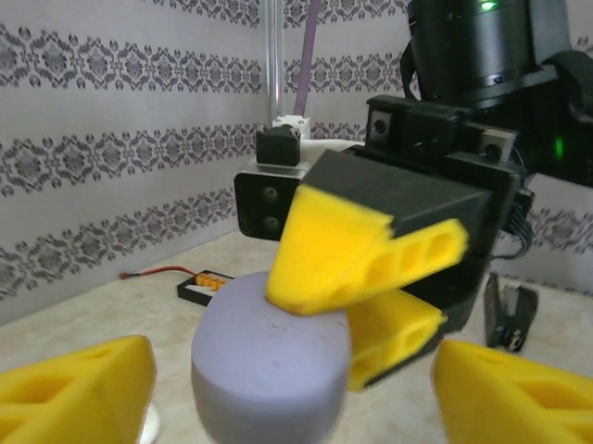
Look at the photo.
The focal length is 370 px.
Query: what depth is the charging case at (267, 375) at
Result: About 8.3 cm from the camera.
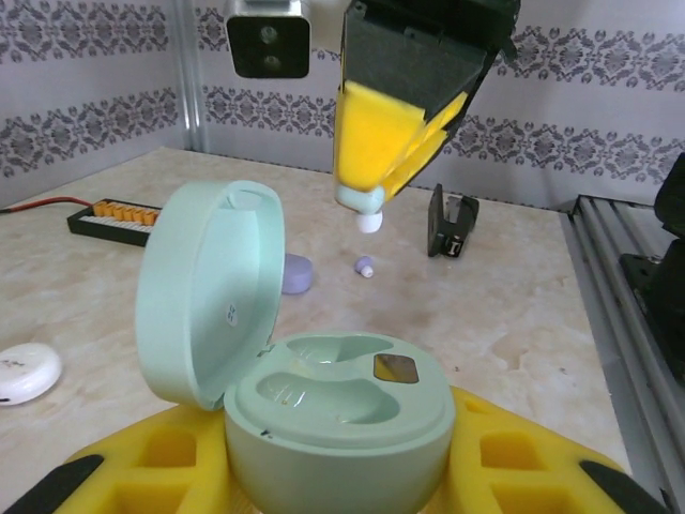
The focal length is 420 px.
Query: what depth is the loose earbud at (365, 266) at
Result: About 44.2 cm from the camera.
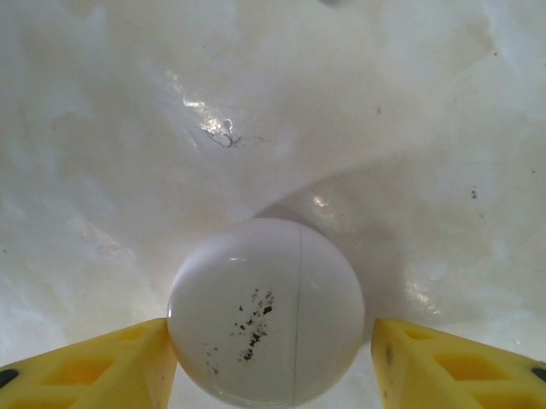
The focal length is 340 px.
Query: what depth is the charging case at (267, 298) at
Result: About 7.9 cm from the camera.
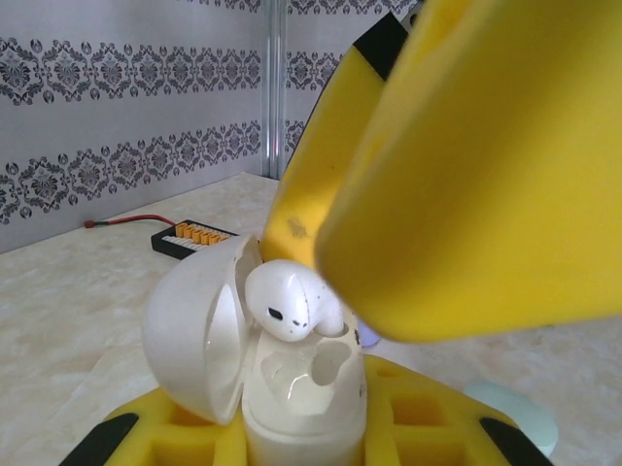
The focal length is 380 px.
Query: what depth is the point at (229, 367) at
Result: About 6.0 cm from the camera.
